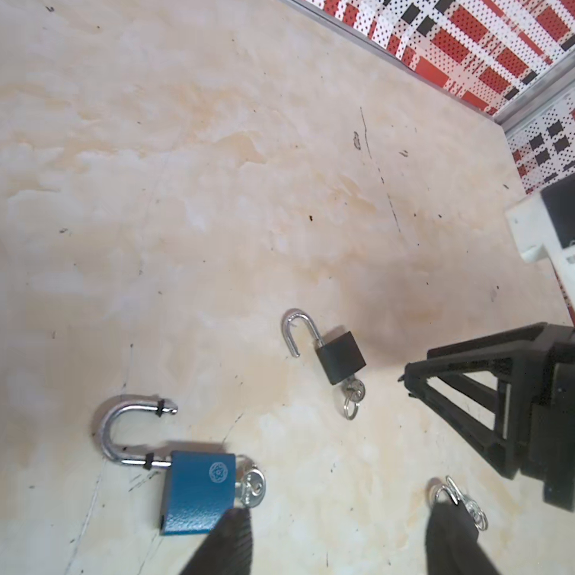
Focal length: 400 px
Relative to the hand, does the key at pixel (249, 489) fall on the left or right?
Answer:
Easy: left.
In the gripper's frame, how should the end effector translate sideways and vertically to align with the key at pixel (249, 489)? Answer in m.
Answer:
In the end effector's frame, pointing the fingers straight at the key at pixel (249, 489) calls for a shift of 0.049m to the left and 0.106m down.
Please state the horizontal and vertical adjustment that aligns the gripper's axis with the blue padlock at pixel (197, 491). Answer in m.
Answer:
It's 0.071m to the left and 0.087m down in the gripper's frame.
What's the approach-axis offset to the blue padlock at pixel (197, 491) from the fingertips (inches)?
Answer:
About 3.3in along the axis.
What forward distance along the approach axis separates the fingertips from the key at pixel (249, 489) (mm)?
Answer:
100mm in the pointing direction.
